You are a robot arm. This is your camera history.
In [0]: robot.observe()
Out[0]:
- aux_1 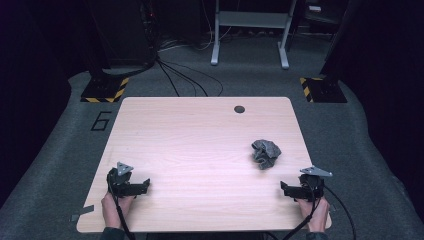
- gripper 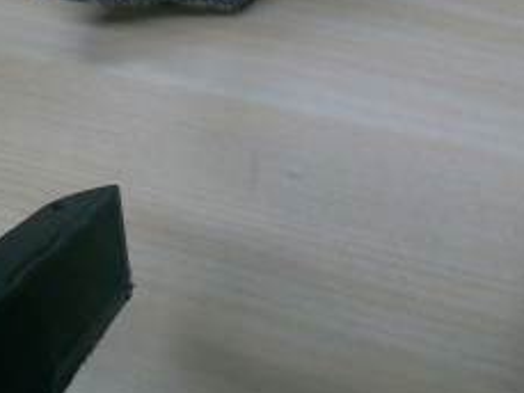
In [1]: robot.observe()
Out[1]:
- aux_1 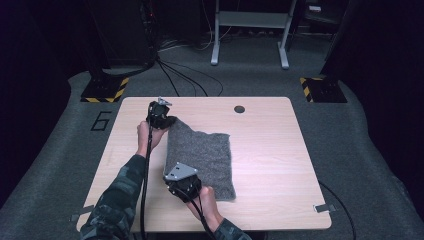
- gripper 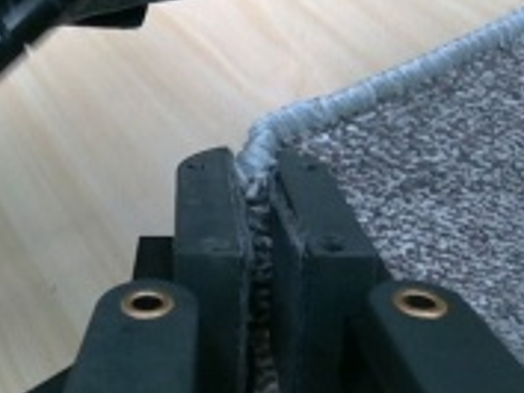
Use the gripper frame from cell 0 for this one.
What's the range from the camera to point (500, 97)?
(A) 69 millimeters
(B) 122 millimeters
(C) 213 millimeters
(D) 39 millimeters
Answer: B
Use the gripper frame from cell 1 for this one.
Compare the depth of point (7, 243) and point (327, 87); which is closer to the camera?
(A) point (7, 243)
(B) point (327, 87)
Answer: A
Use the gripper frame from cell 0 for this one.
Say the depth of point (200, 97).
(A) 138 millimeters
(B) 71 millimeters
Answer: A
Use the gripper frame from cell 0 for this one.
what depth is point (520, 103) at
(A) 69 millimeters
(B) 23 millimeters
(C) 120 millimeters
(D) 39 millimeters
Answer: C
